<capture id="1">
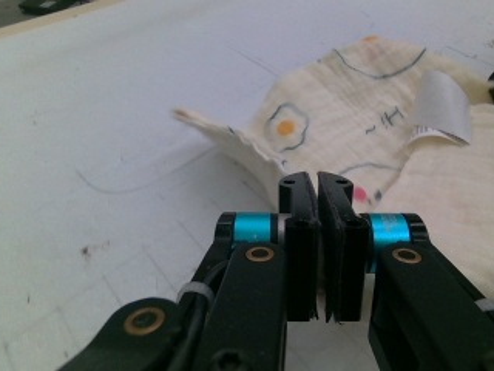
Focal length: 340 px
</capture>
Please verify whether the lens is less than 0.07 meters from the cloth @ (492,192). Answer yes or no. no
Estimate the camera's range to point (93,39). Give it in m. 0.295
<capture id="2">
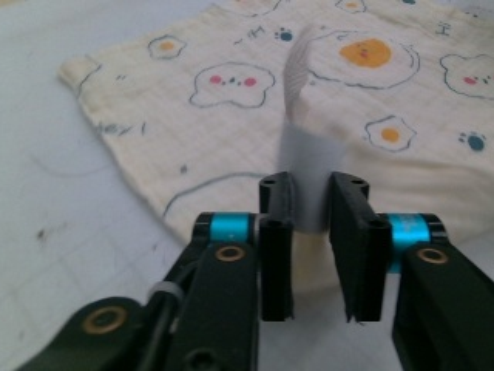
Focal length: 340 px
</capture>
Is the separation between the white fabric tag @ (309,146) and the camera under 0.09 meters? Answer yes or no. no
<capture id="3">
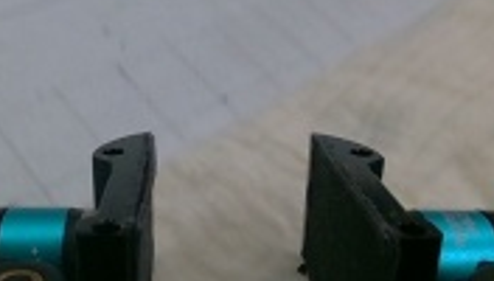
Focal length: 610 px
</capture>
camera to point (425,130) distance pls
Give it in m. 0.183
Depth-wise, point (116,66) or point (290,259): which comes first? point (290,259)
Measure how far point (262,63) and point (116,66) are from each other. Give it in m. 0.046
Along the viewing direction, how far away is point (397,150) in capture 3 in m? 0.176
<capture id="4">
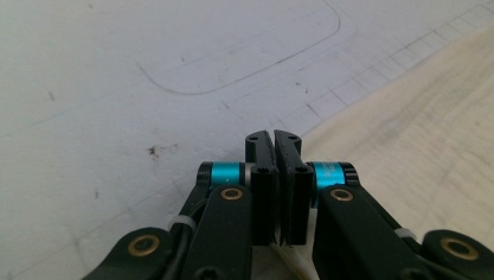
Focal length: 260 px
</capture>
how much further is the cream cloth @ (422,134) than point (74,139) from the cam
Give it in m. 0.028
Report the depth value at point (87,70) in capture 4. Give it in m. 0.132
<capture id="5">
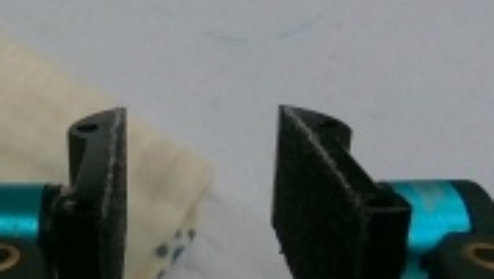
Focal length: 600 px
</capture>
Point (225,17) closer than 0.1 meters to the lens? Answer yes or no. no
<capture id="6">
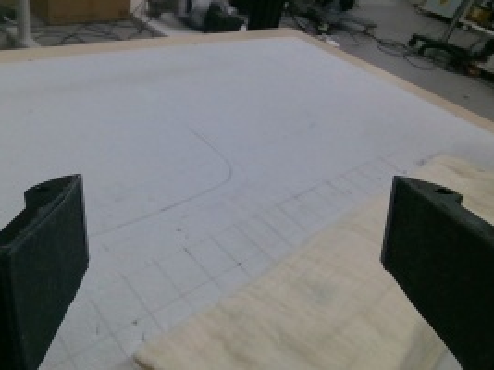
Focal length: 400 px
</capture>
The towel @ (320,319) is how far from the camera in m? 0.211
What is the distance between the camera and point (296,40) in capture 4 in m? 0.167
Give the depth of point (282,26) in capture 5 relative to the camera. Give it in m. 0.210
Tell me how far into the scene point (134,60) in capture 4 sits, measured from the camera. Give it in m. 0.140
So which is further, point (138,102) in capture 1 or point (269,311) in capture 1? point (138,102) in capture 1
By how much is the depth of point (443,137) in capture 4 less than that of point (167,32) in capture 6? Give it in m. 2.166
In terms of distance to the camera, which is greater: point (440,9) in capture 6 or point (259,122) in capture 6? point (440,9) in capture 6
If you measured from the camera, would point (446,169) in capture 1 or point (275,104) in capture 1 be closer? point (446,169) in capture 1
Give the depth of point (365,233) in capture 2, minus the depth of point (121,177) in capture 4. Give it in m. -0.033
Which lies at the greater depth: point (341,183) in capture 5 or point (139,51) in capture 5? point (139,51) in capture 5
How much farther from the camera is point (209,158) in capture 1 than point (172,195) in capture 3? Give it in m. 0.047
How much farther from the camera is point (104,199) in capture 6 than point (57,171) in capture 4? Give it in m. 0.134
